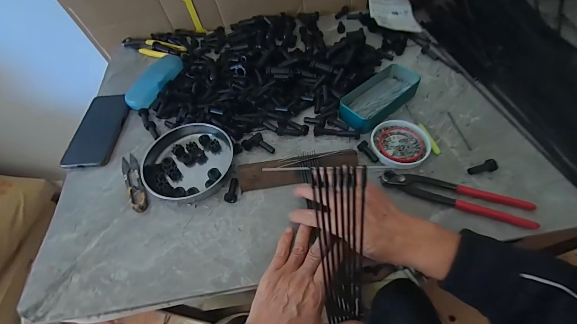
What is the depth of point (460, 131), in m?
0.45
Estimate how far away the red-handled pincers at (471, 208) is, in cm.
37.8
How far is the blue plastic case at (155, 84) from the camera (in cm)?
54.8
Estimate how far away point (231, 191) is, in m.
0.40
